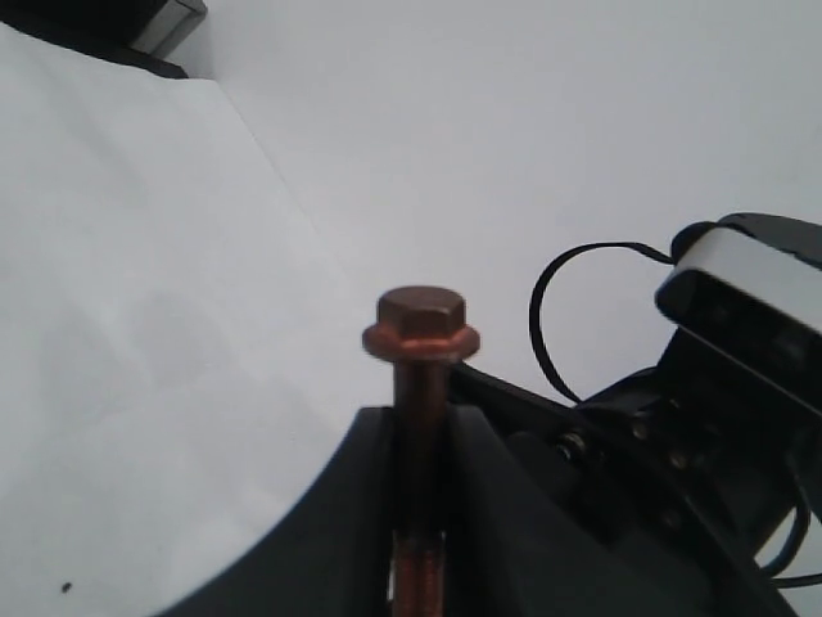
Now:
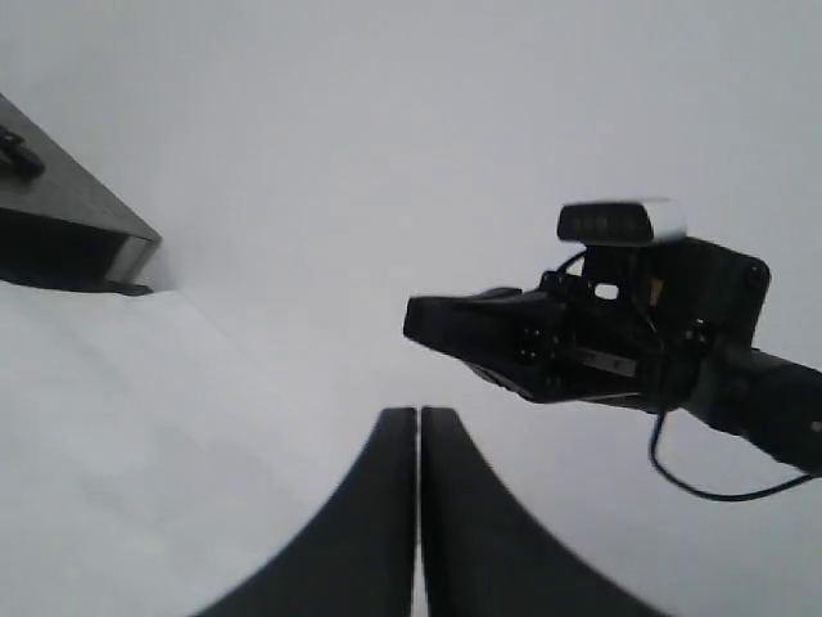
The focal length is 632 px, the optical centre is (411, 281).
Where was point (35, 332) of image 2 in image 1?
[36, 103]
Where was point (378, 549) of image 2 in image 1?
on the gripper
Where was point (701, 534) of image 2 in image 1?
hidden
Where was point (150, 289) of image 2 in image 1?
[184, 73]
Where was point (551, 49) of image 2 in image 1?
out of view
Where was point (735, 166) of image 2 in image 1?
out of view
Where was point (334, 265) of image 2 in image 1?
[412, 98]
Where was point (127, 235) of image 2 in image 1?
[168, 0]
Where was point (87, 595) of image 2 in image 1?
[66, 491]
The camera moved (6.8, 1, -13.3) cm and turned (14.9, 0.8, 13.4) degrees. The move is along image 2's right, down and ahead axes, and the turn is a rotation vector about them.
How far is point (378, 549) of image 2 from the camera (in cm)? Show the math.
Match in image 1: it moves with the camera, so can't triangulate
Depth by eye ≈ 7.2 cm
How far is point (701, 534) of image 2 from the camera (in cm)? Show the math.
Match in image 1: hidden, so can't triangulate
Depth by eye ≈ 68.4 cm
